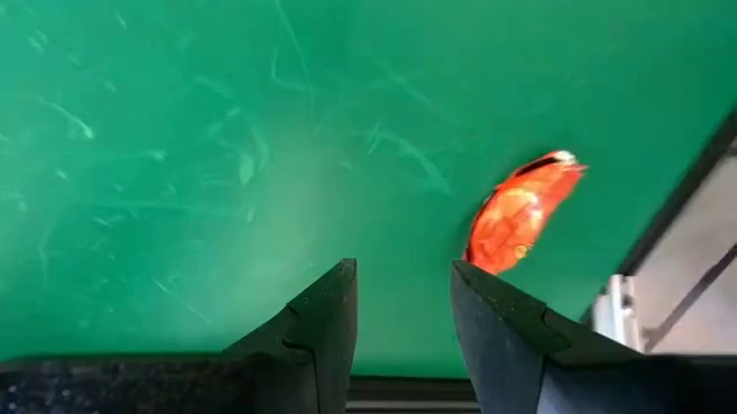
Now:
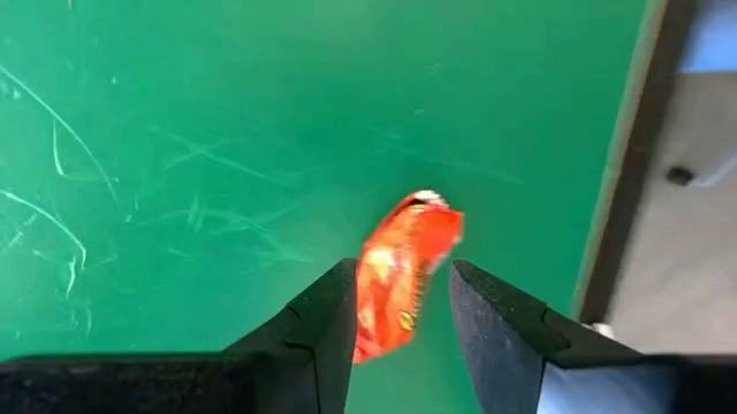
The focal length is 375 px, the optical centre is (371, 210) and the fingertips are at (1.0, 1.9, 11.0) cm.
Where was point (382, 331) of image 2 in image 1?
[503, 259]
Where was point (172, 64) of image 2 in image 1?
out of view
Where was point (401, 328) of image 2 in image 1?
[514, 257]
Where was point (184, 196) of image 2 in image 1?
[372, 118]
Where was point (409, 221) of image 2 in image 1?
[547, 175]
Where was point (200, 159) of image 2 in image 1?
[395, 88]
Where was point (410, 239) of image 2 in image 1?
[542, 188]
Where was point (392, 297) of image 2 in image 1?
[515, 232]
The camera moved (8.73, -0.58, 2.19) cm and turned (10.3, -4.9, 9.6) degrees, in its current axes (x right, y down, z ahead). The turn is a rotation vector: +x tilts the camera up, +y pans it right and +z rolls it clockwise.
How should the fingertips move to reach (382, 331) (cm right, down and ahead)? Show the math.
Match in image 1: (503, 259)
Lens distortion: small
Corrected for the turn = (503, 259) rotated by (-10.3, 4.9, -9.6) degrees = (559, 305)
Shift in x = 559 − 382 = 177 px
Pixels from centre = 559 − 371 = 188 px
Depth = (focal length × move right − pixels from centre × move ahead) / shift = (375 × 8.73 − 188 × 2.19) / 177 = (3273.75 − 411.72) / 177 = 2862.03 / 177 = 16.2 cm
Right of the camera = (x − centre x) × depth / focal length = (382 − 371) × 16.2 / 375 = 0.5 cm
Down from the camera = (y − centre y) × depth / focal length = (331 − 210) × 16.2 / 375 = 5.2 cm
From the fingertips = (right, down, depth) − fingertips = (0.5, 5.2, 16.2) − (1.0, 1.9, 11.0) = (-0.5, 3.3, 5.2) cm
Between the fingers? no
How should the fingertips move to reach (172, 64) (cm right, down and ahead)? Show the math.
Match in image 1: out of view, so can't triangulate
Depth by eye ≈ 13.8 cm
Right of the camera = (x − centre x) × depth / focal length = (172 − 371) × 13.8 / 375 = -7.3 cm
Down from the camera = (y − centre y) × depth / focal length = (64 − 210) × 13.8 / 375 = -5.4 cm
From the fingertips = (right, down, depth) − fingertips = (-7.3, -5.4, 13.8) − (1.0, 1.9, 11.0) = (-8.3, -7.3, 2.8) cm
Between the fingers? no
